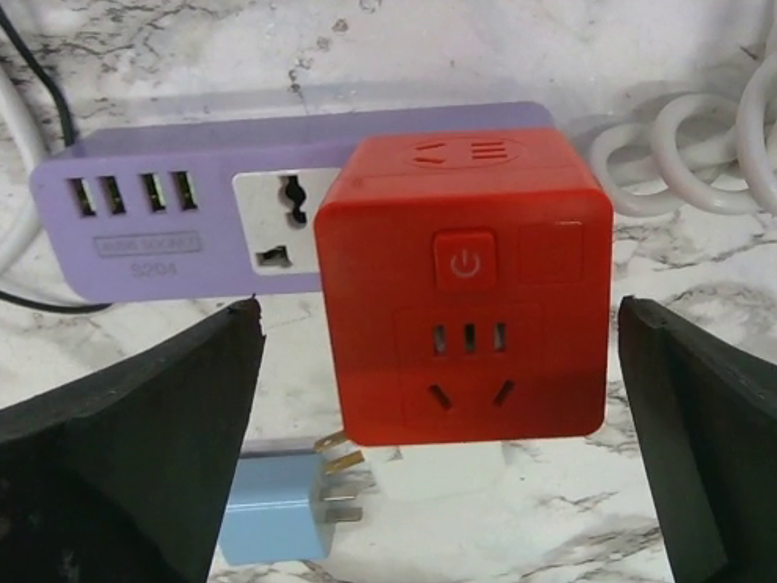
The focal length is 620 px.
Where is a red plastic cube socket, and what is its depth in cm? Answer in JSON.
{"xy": [465, 245], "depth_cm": 11.8}
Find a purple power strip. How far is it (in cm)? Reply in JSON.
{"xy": [120, 250], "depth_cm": 18.9}
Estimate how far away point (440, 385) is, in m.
0.129
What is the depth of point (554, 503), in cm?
27.8
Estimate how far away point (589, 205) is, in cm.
11.8
